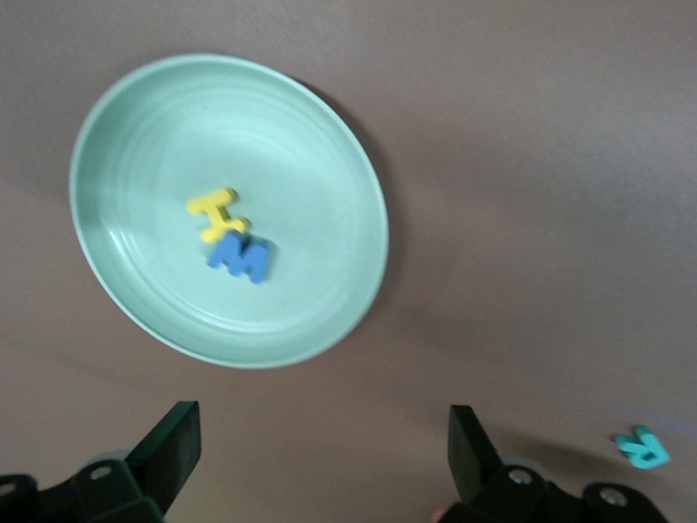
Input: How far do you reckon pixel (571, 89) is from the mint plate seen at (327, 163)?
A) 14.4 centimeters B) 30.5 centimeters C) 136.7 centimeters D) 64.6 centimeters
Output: A)
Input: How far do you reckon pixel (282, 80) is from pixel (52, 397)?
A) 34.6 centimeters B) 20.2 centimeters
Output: A)
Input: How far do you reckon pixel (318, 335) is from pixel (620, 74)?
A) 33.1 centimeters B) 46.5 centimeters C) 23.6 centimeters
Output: C)
